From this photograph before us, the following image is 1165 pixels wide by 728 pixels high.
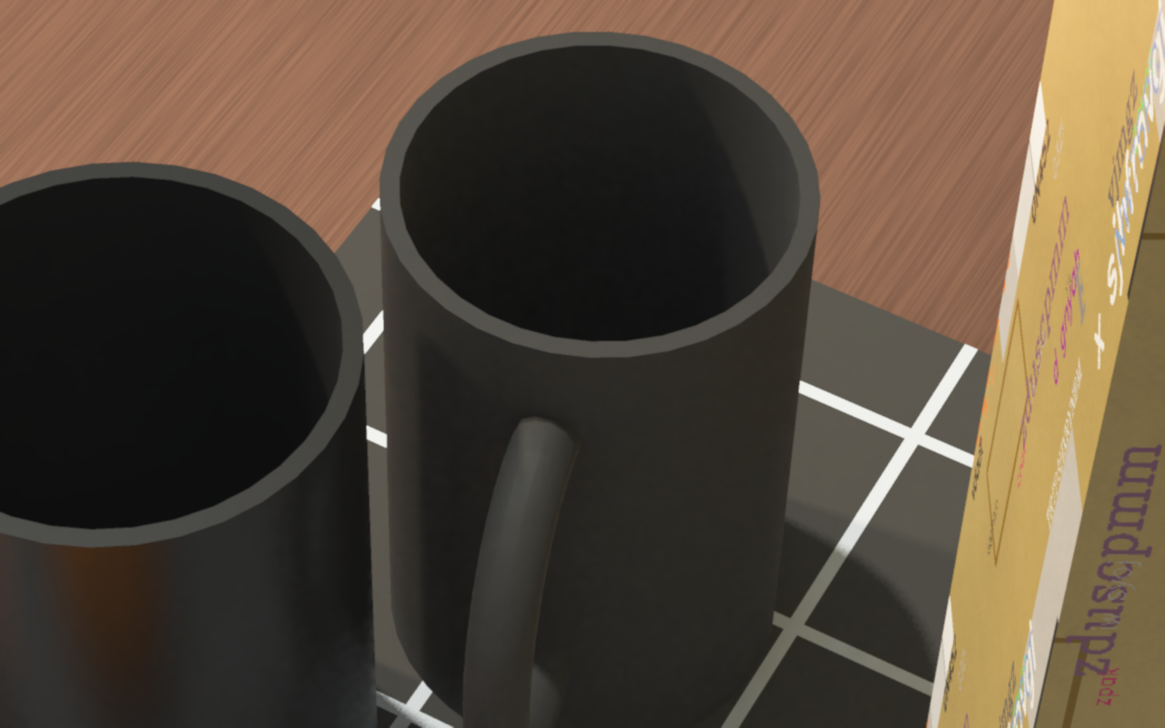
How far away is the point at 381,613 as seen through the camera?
61.1 cm

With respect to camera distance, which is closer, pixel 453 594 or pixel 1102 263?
pixel 1102 263

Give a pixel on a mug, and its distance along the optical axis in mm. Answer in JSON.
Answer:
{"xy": [582, 433], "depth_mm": 528}

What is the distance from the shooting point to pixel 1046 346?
39.3 centimetres

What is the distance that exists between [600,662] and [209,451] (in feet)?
0.233

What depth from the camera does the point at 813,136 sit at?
0.685 meters

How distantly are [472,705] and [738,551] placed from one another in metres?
0.063

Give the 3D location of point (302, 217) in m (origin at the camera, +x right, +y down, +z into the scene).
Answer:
(-0.052, -0.027, 0.669)

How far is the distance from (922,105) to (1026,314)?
0.939 feet

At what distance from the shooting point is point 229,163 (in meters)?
0.677

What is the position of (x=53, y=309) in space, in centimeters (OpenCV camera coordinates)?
(-8.0, -0.8, 54.4)

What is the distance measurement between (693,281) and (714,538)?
0.169 ft

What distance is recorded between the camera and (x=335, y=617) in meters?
0.526

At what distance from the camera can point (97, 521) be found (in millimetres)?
587

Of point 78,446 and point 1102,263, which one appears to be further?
point 78,446

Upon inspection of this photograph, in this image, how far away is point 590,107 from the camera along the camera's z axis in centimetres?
56.6

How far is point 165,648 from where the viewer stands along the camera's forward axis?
50.3 cm

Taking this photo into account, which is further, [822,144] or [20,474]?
[822,144]
